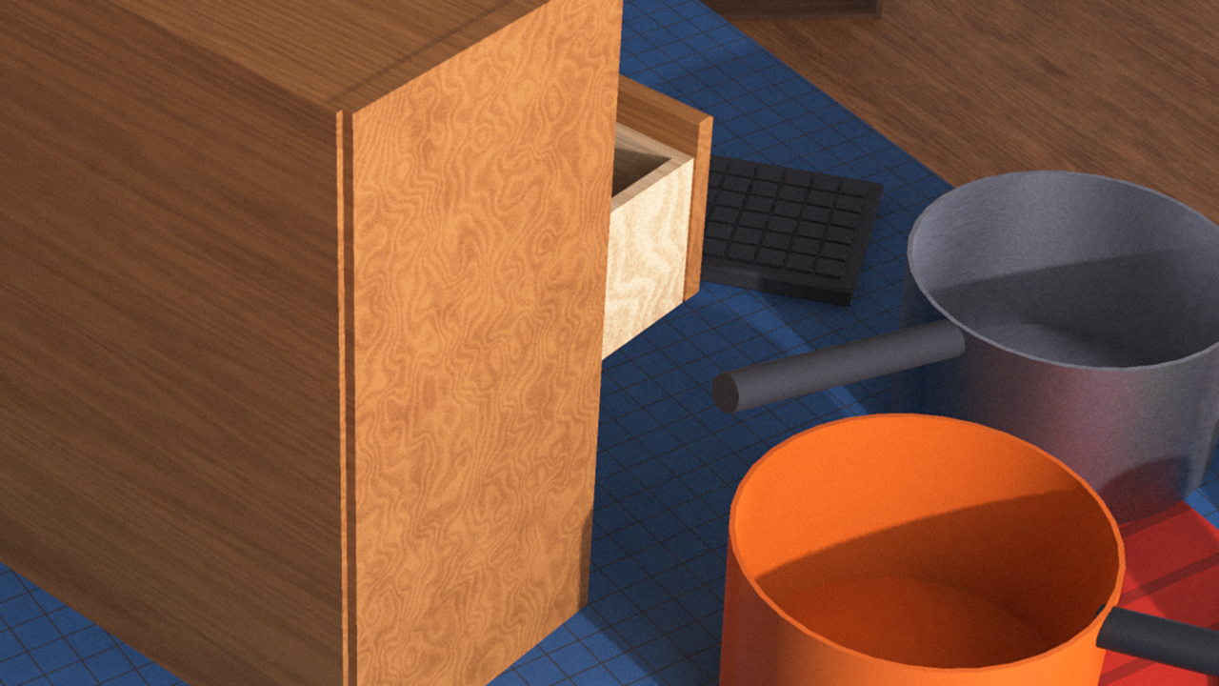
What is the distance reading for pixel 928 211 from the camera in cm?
164.0

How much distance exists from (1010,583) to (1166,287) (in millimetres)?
269

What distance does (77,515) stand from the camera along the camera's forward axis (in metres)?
1.452

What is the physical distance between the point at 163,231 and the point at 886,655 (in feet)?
1.531

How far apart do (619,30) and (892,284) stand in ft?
1.699

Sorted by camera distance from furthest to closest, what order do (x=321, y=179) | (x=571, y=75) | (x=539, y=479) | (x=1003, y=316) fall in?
(x=1003, y=316) → (x=539, y=479) → (x=571, y=75) → (x=321, y=179)

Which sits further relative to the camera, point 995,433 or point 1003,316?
point 1003,316

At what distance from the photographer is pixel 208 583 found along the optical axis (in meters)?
1.401

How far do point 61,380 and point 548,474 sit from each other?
9.88 inches

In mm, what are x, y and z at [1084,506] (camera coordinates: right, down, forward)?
(247, 85, 1445)

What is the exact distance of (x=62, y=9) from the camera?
1.257 meters

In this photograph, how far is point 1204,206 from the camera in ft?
10.456

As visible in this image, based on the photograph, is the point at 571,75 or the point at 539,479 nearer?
the point at 571,75

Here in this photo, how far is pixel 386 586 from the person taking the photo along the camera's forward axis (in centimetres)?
134.5

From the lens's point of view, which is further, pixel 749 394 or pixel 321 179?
pixel 749 394

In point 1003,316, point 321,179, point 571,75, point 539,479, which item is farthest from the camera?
point 1003,316

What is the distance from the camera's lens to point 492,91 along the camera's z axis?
124.3cm

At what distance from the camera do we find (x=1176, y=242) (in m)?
1.672

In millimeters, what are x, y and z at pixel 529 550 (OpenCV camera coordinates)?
(-41, 108, 1446)

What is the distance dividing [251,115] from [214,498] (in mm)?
238

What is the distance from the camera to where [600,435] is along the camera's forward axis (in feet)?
5.388

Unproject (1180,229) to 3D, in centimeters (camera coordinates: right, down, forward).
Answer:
(34.2, -6.8, 166.6)

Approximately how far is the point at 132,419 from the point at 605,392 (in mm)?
380
